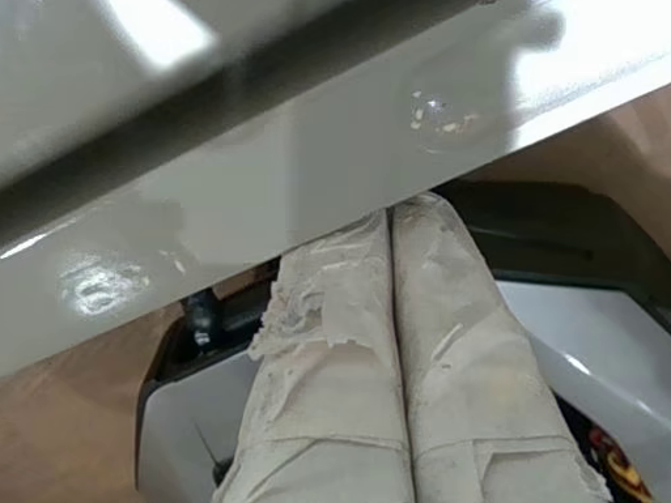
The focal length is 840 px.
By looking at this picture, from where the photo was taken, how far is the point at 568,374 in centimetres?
58.3

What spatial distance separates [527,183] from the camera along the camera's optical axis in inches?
29.69

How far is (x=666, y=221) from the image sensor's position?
80.1 cm

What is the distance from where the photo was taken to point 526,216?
644 mm

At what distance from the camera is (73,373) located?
97.4cm

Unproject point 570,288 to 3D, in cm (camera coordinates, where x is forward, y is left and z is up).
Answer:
(55.4, -15.4, -2.4)

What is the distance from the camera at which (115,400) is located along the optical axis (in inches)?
39.21

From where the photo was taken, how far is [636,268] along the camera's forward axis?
60.8 cm

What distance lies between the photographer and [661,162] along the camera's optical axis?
0.762 m

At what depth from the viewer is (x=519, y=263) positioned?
55.6cm
